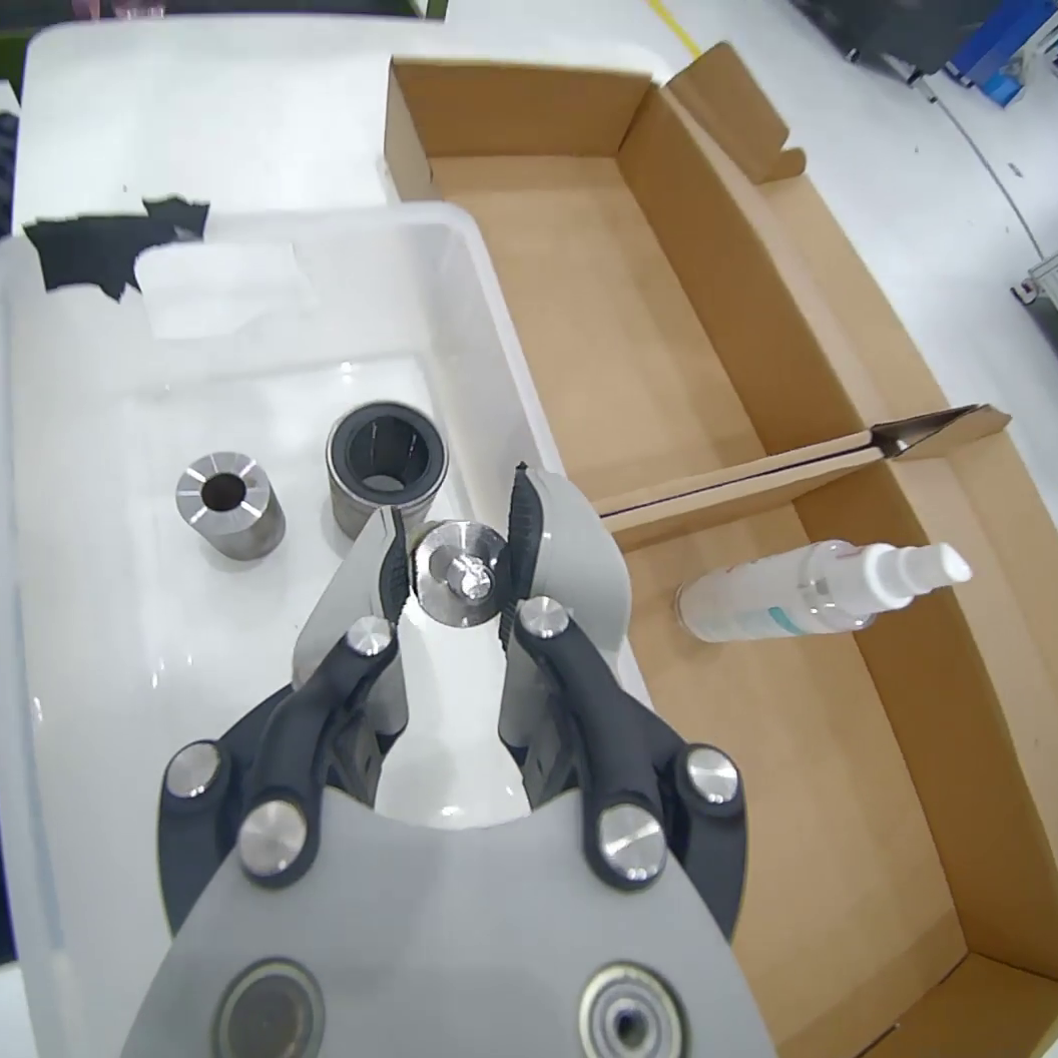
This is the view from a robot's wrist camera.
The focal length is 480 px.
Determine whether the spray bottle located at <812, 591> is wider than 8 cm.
No.
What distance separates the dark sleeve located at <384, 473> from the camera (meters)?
Close to 0.241 m.
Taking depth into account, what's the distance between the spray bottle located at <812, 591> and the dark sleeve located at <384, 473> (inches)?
It comes to 7.9 in.
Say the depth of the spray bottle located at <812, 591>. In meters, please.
0.196 m from the camera.
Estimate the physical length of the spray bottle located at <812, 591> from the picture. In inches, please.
around 5.5 in
